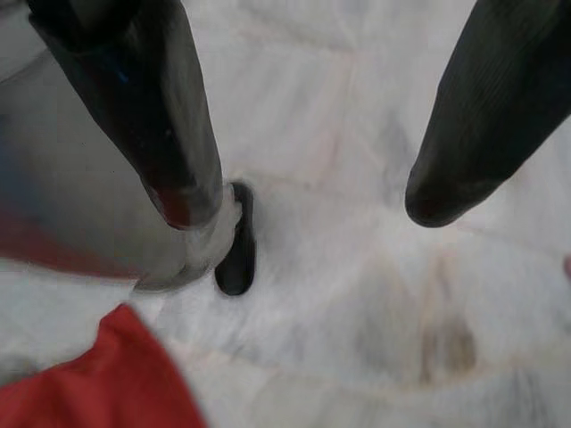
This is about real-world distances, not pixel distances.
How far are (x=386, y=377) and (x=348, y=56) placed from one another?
0.568 m

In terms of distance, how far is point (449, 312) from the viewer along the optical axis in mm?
592

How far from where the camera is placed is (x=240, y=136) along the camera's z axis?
621 mm

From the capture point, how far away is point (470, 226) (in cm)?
61.2

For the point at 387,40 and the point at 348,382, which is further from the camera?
the point at 387,40

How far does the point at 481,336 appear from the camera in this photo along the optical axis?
0.588m

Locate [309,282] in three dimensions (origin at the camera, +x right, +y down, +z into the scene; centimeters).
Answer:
(3.5, 10.8, 59.2)

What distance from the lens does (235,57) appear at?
64.1 centimetres

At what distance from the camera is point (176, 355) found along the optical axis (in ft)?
1.874

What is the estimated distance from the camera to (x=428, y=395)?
572 millimetres

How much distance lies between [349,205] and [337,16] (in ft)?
1.188

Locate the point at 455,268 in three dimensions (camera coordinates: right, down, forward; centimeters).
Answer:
(28.8, 8.8, 60.2)

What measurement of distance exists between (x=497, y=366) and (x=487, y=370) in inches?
0.73

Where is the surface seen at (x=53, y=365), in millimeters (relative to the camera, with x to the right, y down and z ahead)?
(-382, 240, 566)

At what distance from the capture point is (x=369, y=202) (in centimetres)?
61.2

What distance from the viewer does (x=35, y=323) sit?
22.58 inches

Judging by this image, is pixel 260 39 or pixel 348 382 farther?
pixel 260 39

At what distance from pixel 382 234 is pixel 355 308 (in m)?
0.135

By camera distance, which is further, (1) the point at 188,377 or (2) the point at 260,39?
(2) the point at 260,39

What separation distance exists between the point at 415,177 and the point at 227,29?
2.186 ft

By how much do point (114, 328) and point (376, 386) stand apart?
1.402 ft
